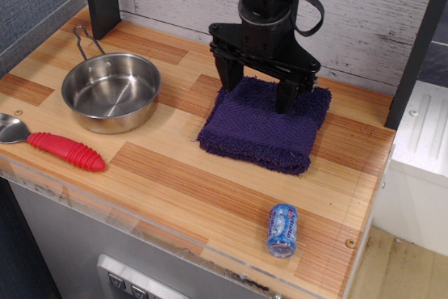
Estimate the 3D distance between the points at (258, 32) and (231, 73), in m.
0.07
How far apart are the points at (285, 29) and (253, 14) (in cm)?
4.2
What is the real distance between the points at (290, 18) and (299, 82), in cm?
5.3
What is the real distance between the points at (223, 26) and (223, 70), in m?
0.04
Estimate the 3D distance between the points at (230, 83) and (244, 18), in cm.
9.9
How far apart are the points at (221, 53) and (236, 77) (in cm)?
4.2
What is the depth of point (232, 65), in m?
0.45
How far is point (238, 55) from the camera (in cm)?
43.3
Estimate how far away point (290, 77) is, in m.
0.41
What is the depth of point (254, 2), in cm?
36.3
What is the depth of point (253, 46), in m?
0.40
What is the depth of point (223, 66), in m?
0.44
